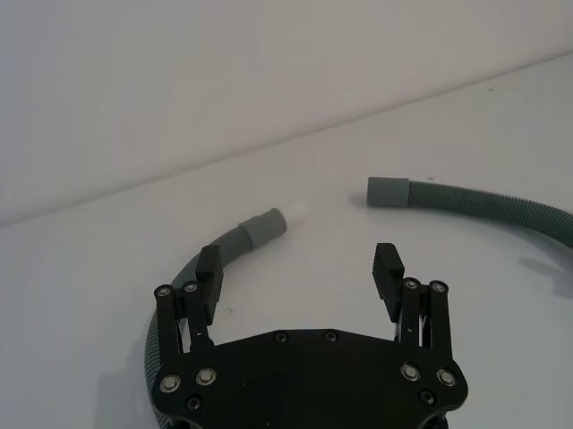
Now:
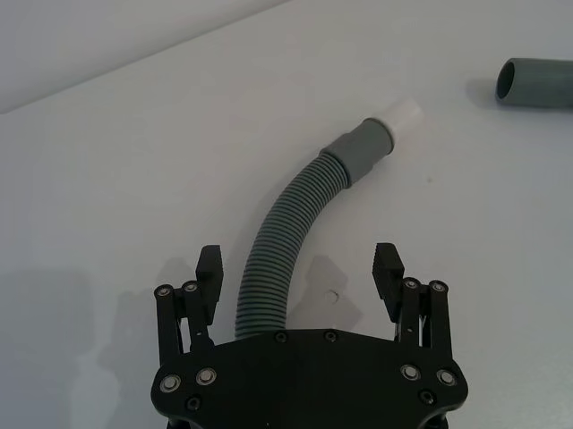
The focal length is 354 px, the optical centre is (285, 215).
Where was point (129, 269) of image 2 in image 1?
[104, 288]
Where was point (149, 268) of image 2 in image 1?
[116, 288]
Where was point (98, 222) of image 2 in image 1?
[95, 263]
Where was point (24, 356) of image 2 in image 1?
[29, 329]
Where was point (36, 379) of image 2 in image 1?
[30, 341]
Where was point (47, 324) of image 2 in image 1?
[47, 314]
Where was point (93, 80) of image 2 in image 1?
[117, 193]
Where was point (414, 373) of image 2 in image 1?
on the gripper
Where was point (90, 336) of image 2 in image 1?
[69, 321]
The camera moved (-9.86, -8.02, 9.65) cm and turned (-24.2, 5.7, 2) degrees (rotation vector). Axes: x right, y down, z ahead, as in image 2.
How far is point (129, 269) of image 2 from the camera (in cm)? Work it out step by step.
In image 1: (104, 288)
Lens distortion: small
Without the rotation = (104, 288) rotated by (24.2, -5.7, -2) degrees = (57, 143)
Parallax in y = 143 − 269 = -126 px
Pixels from centre = 143 − 215 = -72 px
Depth = (focal length × move down − pixels from centre × move ahead) ÷ parallax = (354 × (-8.02) − (-72) × 9.65) ÷ (-126) = (-2839.08 − (-694.8)) ÷ (-126) = -2144.28 ÷ (-126) = 17.0 cm
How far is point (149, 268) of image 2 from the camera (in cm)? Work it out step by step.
In image 1: (116, 288)
Lens distortion: small
Without the rotation = (116, 288) rotated by (24.2, -5.7, -2) degrees = (70, 143)
Parallax in y = 143 − 268 = -125 px
Pixels from centre = 143 − 215 = -72 px
Depth = (focal length × move down − pixels from centre × move ahead) ÷ parallax = (354 × (-8.02) − (-72) × 9.65) ÷ (-125) = (-2839.08 − (-694.8)) ÷ (-125) = -2144.28 ÷ (-125) = 17.2 cm
